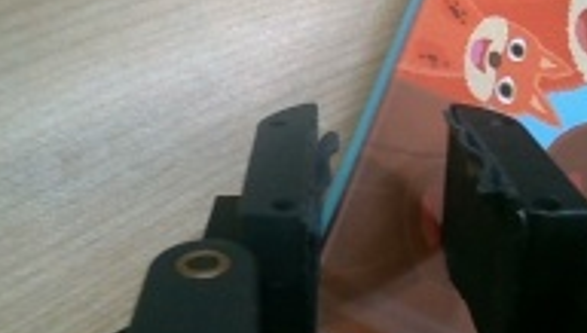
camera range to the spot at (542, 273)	7 cm
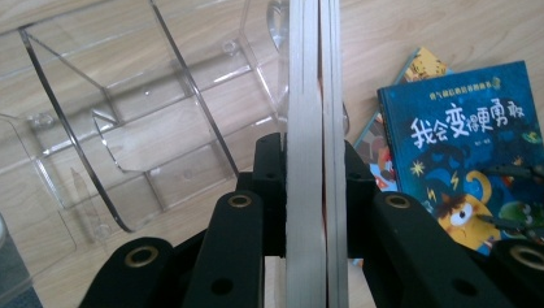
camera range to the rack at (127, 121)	30 cm
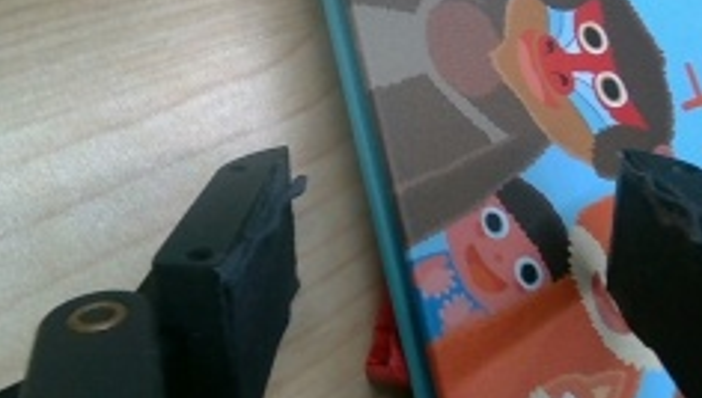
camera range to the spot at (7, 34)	10 cm
